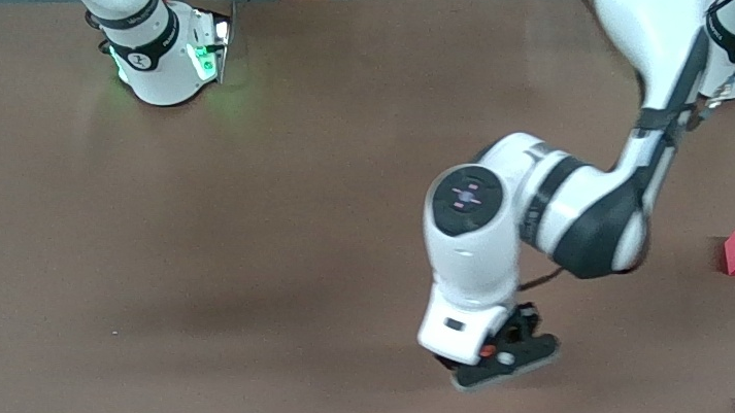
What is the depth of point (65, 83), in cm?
131.7
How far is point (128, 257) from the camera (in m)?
1.184
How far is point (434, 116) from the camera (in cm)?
125.6
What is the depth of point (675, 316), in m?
1.127
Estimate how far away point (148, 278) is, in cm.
116.8
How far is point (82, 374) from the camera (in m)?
1.108
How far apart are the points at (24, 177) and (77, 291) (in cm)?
26.7
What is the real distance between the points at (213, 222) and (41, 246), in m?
0.300
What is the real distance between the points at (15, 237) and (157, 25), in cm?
44.9
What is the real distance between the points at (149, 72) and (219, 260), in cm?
37.1
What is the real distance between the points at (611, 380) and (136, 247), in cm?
84.3
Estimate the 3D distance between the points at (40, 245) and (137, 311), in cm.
22.8
